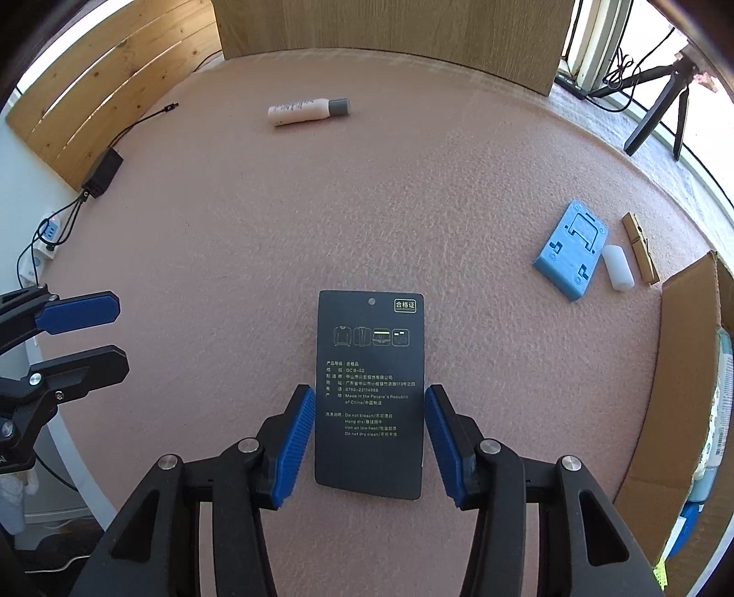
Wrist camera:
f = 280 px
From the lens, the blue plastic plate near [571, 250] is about 14.4 cm away.
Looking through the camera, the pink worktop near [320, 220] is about 17.5 cm away.
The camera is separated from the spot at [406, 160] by 18.3 cm.
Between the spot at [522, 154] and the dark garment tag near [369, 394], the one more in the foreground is the dark garment tag near [369, 394].
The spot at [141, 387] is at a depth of 15.8 cm.
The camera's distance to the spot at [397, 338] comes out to 13.4 cm.
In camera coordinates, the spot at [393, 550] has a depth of 11.8 cm.
